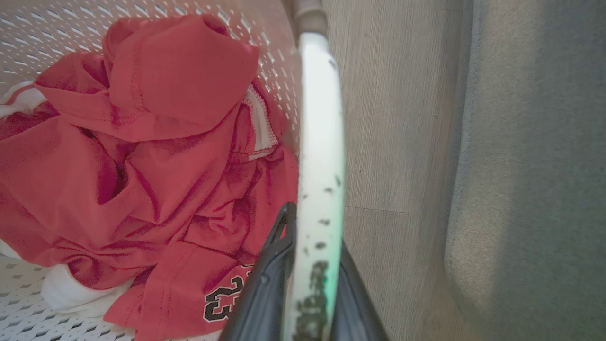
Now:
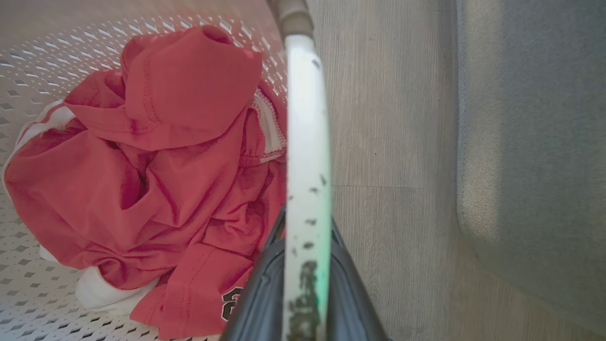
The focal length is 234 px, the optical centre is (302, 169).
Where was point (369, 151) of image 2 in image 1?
[353, 168]
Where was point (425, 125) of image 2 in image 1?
[417, 143]
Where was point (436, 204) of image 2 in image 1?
[420, 231]
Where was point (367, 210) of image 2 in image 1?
[345, 233]
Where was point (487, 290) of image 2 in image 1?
[460, 319]
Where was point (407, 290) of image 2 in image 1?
[381, 316]
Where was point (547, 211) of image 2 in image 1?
[559, 320]
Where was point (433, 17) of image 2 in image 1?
[439, 16]
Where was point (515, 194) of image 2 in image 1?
[521, 279]
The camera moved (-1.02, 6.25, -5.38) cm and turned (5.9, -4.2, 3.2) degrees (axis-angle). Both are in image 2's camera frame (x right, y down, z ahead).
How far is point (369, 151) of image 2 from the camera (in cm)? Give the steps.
Match in image 1: (353, 168)
Lens distortion: small
Corrected for the turn = (353, 168) rotated by (-5.9, 4.2, -3.2) degrees = (372, 189)
Disparity in y = 189 - 151 = 38 px
Pixels from centre = 189 - 169 = 20 px
Depth = (focal length * move down - pixels from centre * move ahead) / disparity = (234 * 6.25 - 20 * (-5.38)) / 38 = (1462.5 - (-107.6)) / 38 = 1570.1 / 38 = 41.3 cm
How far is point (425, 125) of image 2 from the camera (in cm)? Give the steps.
Match in image 1: (417, 143)
Lens distortion: small
Corrected for the turn = (417, 143) rotated by (-5.9, 4.2, -3.2) degrees = (437, 160)
Disparity in y = 160 - 125 = 35 px
Pixels from centre = 160 - 169 = -9 px
Depth = (focal length * move down - pixels from centre * move ahead) / disparity = (234 * 6.25 - (-9) * (-5.38)) / 35 = (1462.5 - 48.42) / 35 = 1414.08 / 35 = 40.4 cm
